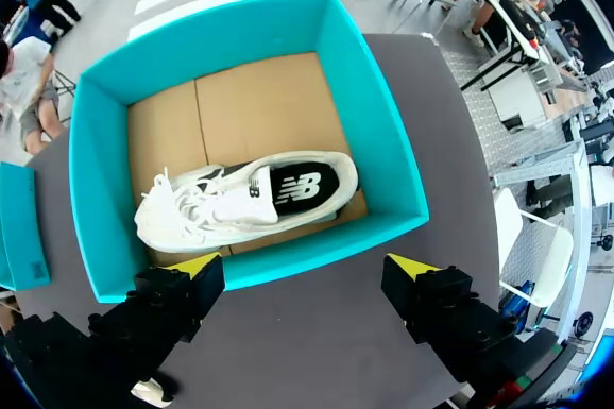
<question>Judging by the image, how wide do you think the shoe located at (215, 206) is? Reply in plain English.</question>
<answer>Something like 7.3 cm.</answer>
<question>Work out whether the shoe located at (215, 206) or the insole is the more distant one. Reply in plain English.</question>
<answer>The insole, by depth.</answer>
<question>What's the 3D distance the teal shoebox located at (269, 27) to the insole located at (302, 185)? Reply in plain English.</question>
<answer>Straight line: 22.2 cm.</answer>
